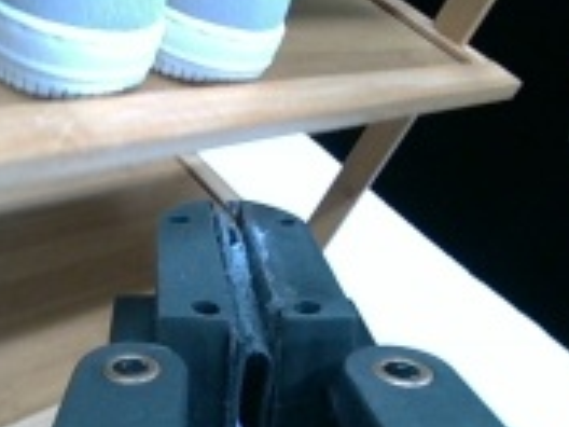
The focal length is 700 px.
In the real scene, the spot at (515, 257) and the spot at (124, 17) are separated by 1143 millimetres, point to point.
In the real scene, the spot at (450, 27) and the spot at (166, 14) are separated by 215 millimetres, point to point.
In the real scene, the spot at (289, 186) and the spot at (153, 88) are separated by 376 millimetres, point to point.
Relative to the camera, the spot at (515, 257) sits at a depth of 1249 millimetres.
By my estimate, the spot at (153, 88) is 223 millimetres from the camera.
The spot at (357, 4) lies at roughly 390 millimetres from the camera.
The distance between the lens and the spot at (124, 17) is 194 millimetres.
The spot at (450, 27) sits 393 millimetres from the camera.
